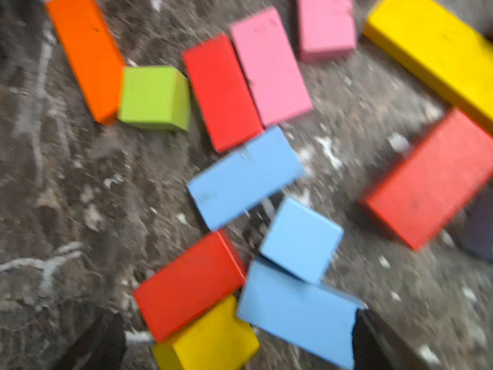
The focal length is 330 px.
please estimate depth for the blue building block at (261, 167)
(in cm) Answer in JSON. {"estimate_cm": 17.8}
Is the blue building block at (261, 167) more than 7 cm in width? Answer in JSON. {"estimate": false}
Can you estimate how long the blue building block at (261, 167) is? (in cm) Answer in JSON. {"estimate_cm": 6.0}
